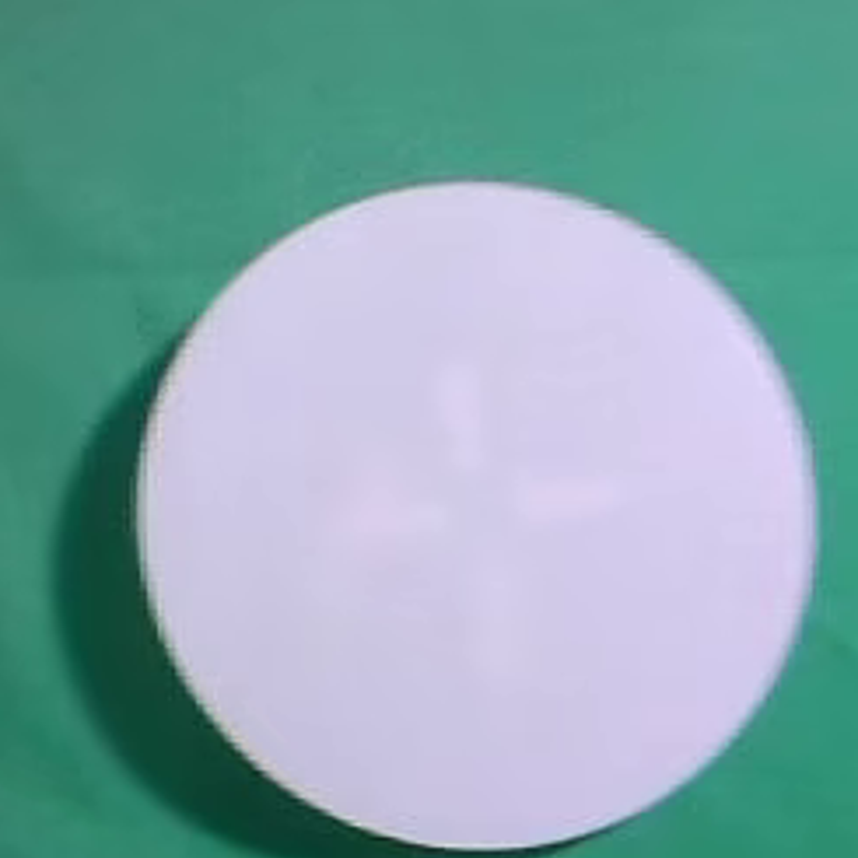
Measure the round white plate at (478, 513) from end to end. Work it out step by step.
Real size ≈ 12.6 cm
Edge pixels: (238, 276), (716, 754)
Size in the image = √((716 − 238)² + (754 − 276)²) = 676 px
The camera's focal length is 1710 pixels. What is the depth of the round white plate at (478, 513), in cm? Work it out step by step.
Distance from the camera = focal length × real size ÷ size in the image = 1710 × 12.6 ÷ 676 = 31.9 cm
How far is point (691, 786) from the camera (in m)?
0.305
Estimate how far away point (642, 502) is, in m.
0.306
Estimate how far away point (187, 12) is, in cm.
34.5
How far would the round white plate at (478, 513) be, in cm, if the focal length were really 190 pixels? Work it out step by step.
Distance from the camera = focal length × real size ÷ size in the image = 190 × 12.6 ÷ 676 = 3.5 cm
